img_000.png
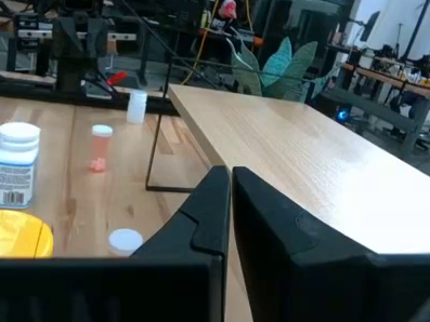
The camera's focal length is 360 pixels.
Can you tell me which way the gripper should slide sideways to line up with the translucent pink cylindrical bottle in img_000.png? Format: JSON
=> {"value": "left"}
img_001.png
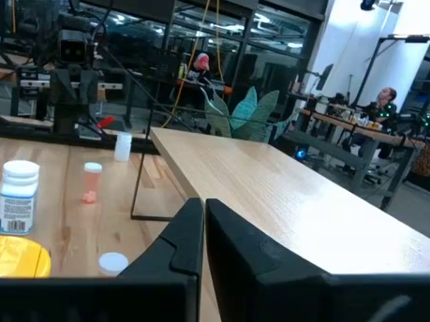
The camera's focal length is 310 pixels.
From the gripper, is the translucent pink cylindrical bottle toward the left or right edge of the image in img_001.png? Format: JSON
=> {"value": "left"}
